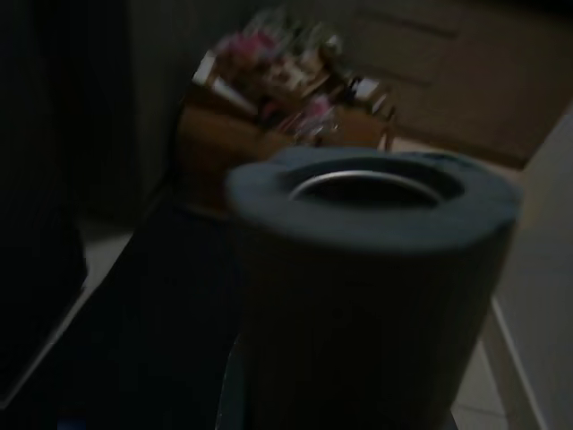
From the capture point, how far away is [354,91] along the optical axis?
1.334 metres

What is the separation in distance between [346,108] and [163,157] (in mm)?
694

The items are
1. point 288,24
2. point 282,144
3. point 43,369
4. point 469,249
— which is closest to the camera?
point 469,249

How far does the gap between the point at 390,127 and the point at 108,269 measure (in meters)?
1.096

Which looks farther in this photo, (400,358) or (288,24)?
(288,24)

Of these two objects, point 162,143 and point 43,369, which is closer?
point 43,369

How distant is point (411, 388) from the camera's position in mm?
69

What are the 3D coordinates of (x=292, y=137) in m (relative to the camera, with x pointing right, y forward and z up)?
(0.021, 1.061, 0.211)

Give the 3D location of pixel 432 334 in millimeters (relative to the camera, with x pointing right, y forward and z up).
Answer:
(27, 67, -23)

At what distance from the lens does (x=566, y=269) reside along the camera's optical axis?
2.654 feet

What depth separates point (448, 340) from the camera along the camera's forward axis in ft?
0.288

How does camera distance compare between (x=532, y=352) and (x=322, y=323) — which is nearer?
(x=322, y=323)

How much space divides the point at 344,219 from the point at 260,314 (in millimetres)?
24

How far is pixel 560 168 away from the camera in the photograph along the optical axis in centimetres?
90.6

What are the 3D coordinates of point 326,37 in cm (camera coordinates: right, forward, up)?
(17.3, 152.2, 72.4)

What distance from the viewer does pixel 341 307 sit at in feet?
0.202

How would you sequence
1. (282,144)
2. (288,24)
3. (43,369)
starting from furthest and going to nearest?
(288,24), (282,144), (43,369)

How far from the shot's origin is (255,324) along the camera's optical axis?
2.75 inches

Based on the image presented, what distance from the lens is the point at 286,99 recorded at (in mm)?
1038

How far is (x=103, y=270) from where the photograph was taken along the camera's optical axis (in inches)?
37.23

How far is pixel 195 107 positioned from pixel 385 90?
2.618 ft
